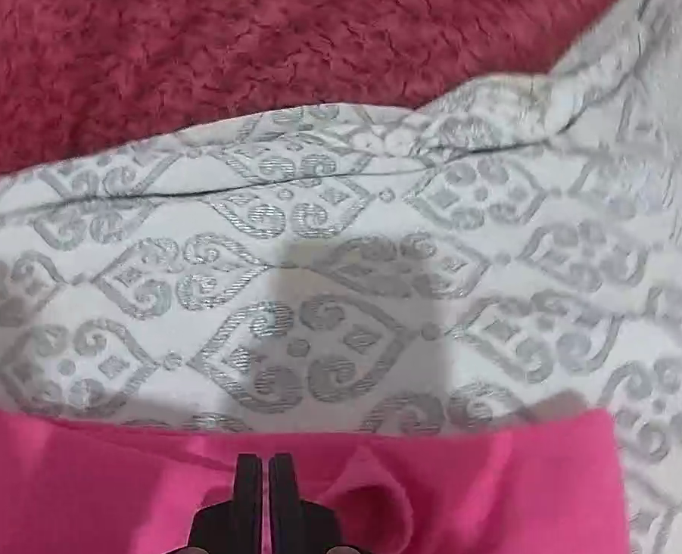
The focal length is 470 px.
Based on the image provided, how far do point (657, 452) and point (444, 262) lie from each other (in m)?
0.173

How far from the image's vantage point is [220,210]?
290 mm

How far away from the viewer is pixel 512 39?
0.322 metres

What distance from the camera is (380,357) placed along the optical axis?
0.236 m

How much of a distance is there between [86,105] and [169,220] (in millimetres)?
122

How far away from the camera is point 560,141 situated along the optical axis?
0.341 m

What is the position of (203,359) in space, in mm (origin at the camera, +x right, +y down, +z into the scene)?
(-71, 42, 232)

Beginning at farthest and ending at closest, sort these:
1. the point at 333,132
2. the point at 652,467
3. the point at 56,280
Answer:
the point at 333,132 > the point at 56,280 > the point at 652,467

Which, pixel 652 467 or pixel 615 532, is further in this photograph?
pixel 652 467

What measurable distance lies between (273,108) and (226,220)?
0.333 ft

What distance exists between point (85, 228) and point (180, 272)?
0.083 meters

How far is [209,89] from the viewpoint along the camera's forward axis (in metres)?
0.311

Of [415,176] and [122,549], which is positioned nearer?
[122,549]

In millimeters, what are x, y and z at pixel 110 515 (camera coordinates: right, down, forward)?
(-94, 99, 159)

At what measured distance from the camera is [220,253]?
271mm

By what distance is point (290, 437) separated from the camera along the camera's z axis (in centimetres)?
20.6

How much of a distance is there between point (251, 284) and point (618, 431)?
224mm

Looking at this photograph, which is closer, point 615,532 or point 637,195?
point 615,532

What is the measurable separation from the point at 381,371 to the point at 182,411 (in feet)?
0.334

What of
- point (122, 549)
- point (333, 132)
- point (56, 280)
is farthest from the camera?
point (333, 132)

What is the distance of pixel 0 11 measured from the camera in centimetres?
22.6

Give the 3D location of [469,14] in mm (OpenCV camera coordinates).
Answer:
(107, -207, 316)

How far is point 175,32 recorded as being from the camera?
28.3 centimetres
